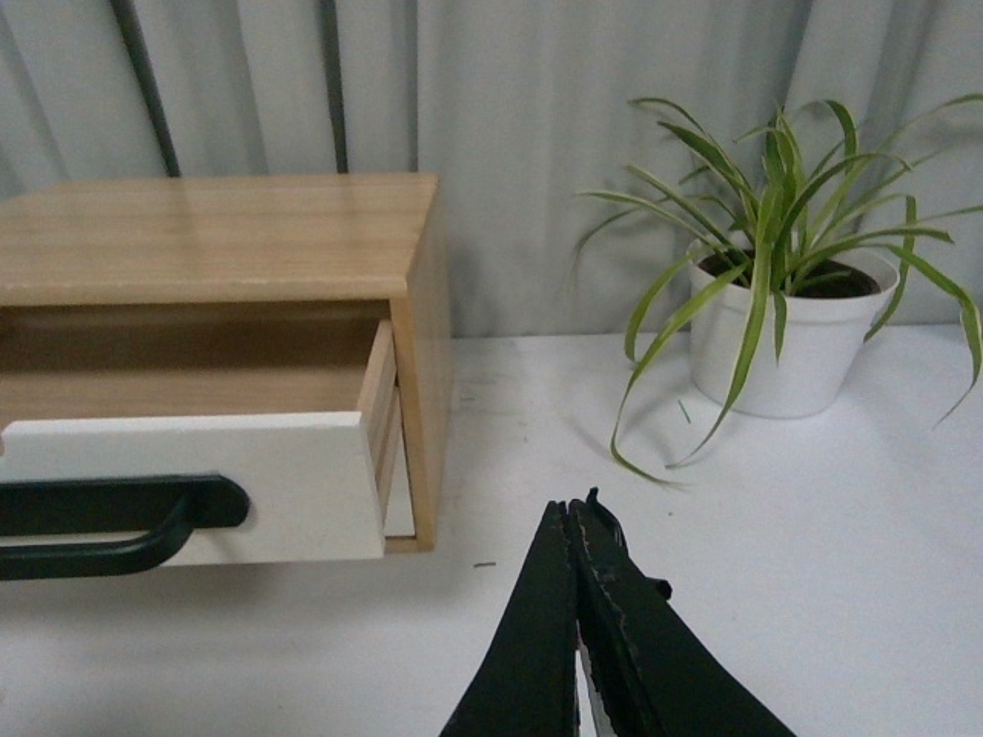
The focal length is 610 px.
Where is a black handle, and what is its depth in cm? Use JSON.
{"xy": [172, 505], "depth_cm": 24.9}
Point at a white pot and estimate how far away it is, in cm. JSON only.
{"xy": [800, 384], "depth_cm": 54.9}
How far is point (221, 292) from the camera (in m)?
0.33
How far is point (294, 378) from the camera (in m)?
0.40
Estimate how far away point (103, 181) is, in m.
0.55
